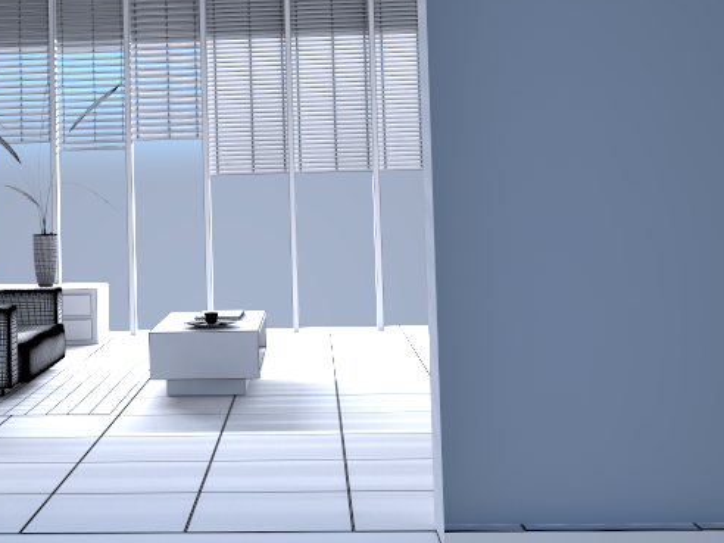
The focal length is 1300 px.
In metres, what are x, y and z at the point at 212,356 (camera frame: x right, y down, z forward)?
(-0.88, 0.50, 7.69)

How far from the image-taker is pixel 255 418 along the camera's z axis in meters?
7.02

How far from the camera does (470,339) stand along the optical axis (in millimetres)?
4831

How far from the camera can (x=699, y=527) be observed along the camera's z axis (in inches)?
191

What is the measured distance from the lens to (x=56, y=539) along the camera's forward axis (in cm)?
467

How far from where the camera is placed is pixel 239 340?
769 centimetres

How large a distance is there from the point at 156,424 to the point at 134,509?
1.81 metres

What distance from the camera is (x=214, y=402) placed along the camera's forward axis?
755 centimetres

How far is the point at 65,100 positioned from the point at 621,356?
722 cm

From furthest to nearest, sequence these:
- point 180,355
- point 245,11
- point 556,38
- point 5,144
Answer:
point 245,11 → point 5,144 → point 180,355 → point 556,38

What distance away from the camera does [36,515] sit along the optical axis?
4.99 meters

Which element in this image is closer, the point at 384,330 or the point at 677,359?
the point at 677,359

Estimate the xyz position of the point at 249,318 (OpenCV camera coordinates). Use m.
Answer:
(-0.72, 0.30, 8.39)

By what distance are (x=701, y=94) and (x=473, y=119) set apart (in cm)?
82

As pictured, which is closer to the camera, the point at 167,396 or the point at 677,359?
the point at 677,359

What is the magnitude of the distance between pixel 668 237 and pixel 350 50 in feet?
21.5

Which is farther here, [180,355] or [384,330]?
[384,330]

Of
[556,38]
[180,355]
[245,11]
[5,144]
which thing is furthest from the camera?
[245,11]

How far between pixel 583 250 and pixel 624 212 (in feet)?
0.66

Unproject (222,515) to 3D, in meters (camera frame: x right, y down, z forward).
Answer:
(-0.53, 0.91, 4.99)

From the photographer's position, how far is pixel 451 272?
4813 millimetres

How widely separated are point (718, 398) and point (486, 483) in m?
0.88

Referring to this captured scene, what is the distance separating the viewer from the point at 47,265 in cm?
1053
